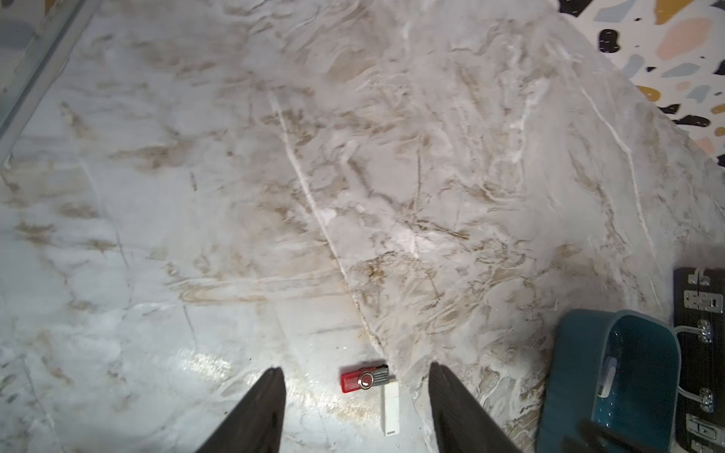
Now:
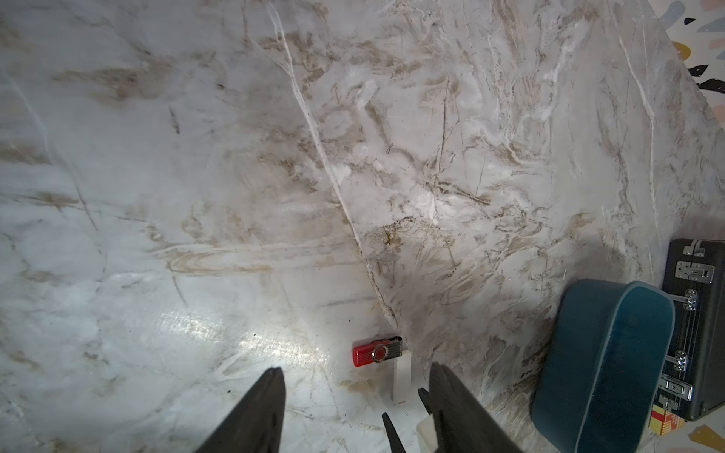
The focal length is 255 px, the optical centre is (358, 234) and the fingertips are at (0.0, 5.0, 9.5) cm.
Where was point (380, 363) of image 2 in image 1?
[367, 391]
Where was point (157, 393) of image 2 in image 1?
[163, 412]
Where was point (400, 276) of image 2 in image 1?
[385, 306]
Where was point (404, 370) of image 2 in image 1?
[392, 399]
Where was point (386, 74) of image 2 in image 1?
[365, 134]
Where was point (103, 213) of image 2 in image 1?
[134, 254]
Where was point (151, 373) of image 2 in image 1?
[160, 392]
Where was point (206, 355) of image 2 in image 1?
[207, 377]
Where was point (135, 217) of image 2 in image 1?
[158, 257]
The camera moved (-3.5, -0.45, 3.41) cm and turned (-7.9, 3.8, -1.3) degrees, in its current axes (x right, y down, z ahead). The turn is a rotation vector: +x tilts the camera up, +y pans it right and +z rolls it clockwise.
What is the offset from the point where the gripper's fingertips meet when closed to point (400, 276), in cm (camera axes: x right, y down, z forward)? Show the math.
In image 1: (385, 306)
Lens distortion: small
With the camera's turn undone = (385, 306) rotated by (7.9, -3.8, 1.3) degrees = (366, 269)
Parallax in x = 366 − 400 = -34 px
Pixels from centre = 366 − 358 = 8 px
Depth = (focal length × move right − pixels from centre × move ahead) / parallax = (255 × (-3.5) − 8 × 3.41) / (-34) = (-892.5 − 27.28) / (-34) = -919.78 / (-34) = 27.1 cm
Right of the camera ≈ 4.4 cm
Down from the camera ≈ 4.2 cm
From the fingertips = (right, down, depth) − fingertips = (4.4, 4.2, 27.1) − (0.0, 5.0, 9.5) = (4.4, -0.8, 17.6) cm
Between the fingers? no
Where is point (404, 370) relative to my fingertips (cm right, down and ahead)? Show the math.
In image 1: (392, 399)
Lens distortion: small
With the camera's turn undone = (392, 399) rotated by (7.9, -3.8, 1.3) degrees = (370, 353)
Parallax in x = 370 − 404 = -34 px
Pixels from centre = 370 − 358 = 12 px
Depth = (focal length × move right − pixels from centre × move ahead) / parallax = (255 × (-3.5) − 12 × 3.41) / (-34) = (-892.5 − 40.92) / (-34) = -933.42 / (-34) = 27.5 cm
Right of the camera ≈ 4.9 cm
Down from the camera ≈ 13.6 cm
From the fingertips = (right, down, depth) − fingertips = (4.9, 13.6, 27.5) − (0.0, 5.0, 9.5) = (4.9, 8.6, 18.0) cm
Between the fingers? no
